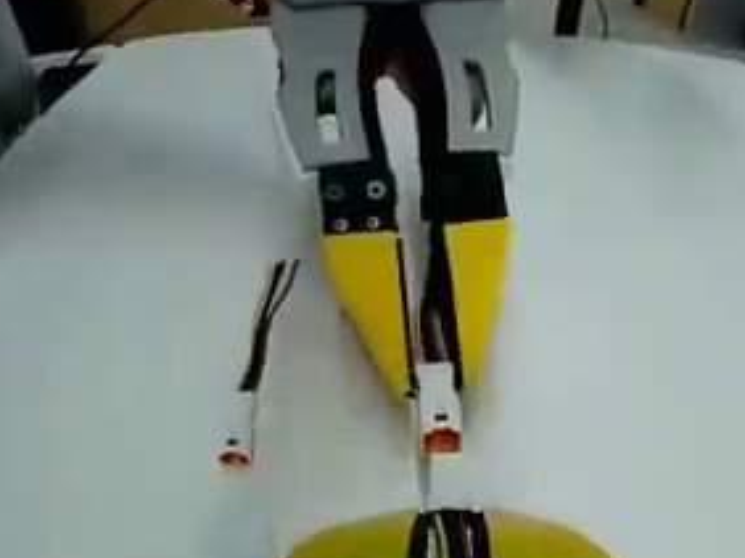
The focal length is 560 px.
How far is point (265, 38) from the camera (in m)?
0.527
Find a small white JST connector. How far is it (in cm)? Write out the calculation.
Position in the image: (434, 379)
Opposite edges: (438, 363), (438, 453)
Size in the image = 453 - 363 = 90 px
Actual size ≈ 2.8 cm
Depth = focal length × actual size / size in the image = 560 × 2.8 / 90 = 17.4 cm
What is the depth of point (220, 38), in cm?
53.0
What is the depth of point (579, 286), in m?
0.245
